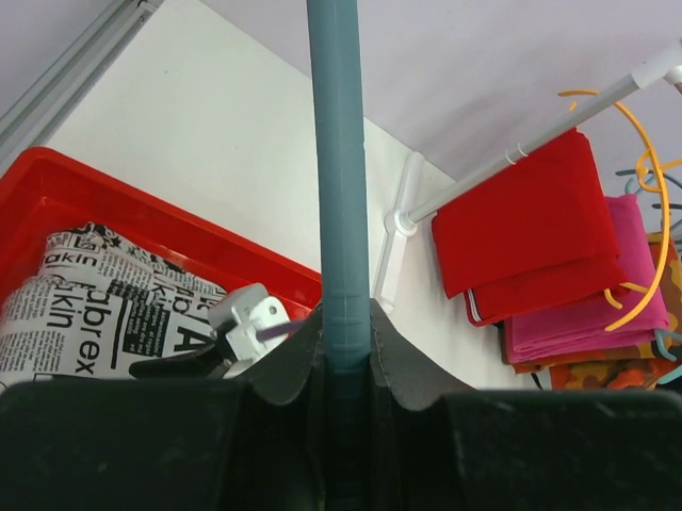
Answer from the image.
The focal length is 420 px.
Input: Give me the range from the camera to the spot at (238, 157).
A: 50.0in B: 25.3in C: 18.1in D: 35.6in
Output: B
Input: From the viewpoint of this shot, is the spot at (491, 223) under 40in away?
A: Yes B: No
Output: A
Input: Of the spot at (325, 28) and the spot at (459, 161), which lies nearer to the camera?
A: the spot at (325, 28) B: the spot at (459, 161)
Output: A
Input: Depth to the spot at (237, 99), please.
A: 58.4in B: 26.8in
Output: B
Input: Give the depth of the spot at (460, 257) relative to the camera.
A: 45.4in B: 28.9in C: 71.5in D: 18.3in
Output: B
